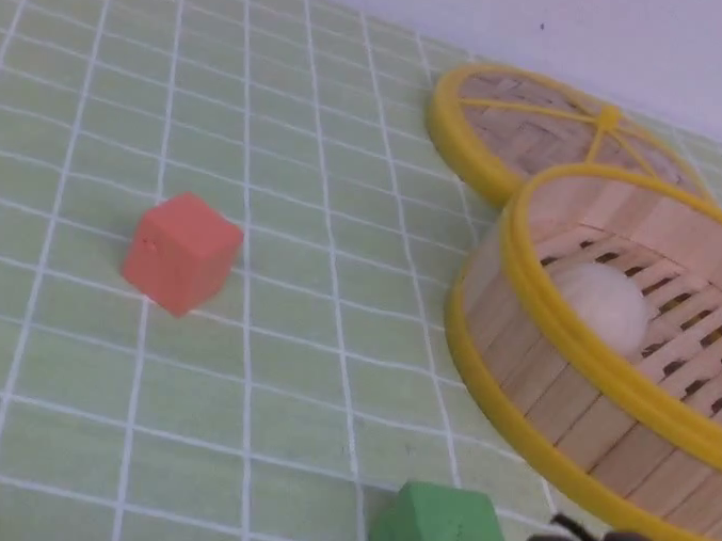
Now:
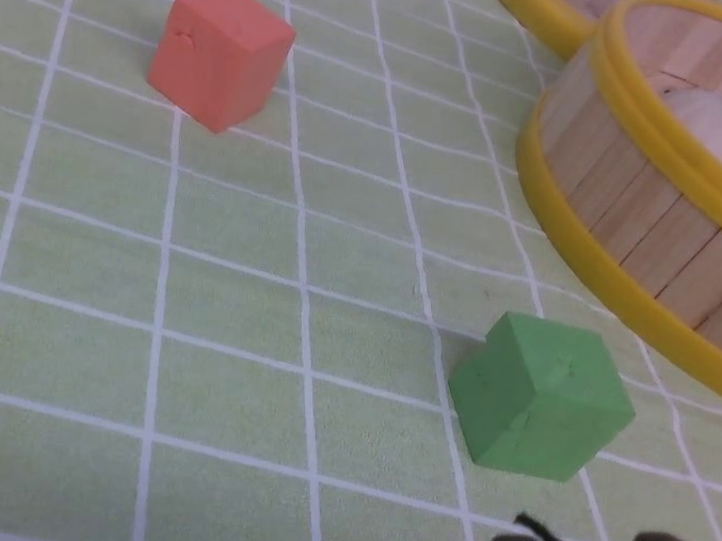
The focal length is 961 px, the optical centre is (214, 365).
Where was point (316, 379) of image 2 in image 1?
[252, 539]
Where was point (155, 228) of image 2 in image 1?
[122, 412]
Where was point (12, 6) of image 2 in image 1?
[6, 217]
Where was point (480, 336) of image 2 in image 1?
[397, 490]
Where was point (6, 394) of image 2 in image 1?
out of view
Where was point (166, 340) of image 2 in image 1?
[127, 514]
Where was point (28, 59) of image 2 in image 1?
[20, 266]
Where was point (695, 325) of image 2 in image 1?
[588, 470]
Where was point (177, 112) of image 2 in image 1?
[145, 301]
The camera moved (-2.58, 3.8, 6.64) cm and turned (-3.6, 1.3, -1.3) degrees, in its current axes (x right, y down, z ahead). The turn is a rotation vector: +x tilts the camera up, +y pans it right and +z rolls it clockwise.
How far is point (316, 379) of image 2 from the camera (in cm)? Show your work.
Match in image 1: (252, 539)
Lens distortion: small
Without the rotation = (252, 539) rotated by (3.6, -1.3, 1.3) degrees = (227, 478)
Parallax in y = 478 - 379 = 99 px
Pixels from centre = 478 - 365 = 113 px
Depth = (focal length * move down - pixels from centre * move ahead) / parallax = (961 * 3.8 - 113 * 6.64) / 99 = (3651.8 - 750.32) / 99 = 2901.48 / 99 = 29.3 cm
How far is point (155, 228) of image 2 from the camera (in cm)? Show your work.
Match in image 1: (122, 412)
Lens distortion: small
Without the rotation = (122, 412) rotated by (3.6, -1.3, 1.3) degrees = (100, 349)
Parallax in y = 349 - 228 = 121 px
Pixels from centre = 349 - 365 = -16 px
Depth = (focal length * move down - pixels from centre * move ahead) / parallax = (961 * 3.8 - (-16) * 6.64) / 121 = (3651.8 - (-106.24)) / 121 = 3758.04 / 121 = 31.1 cm
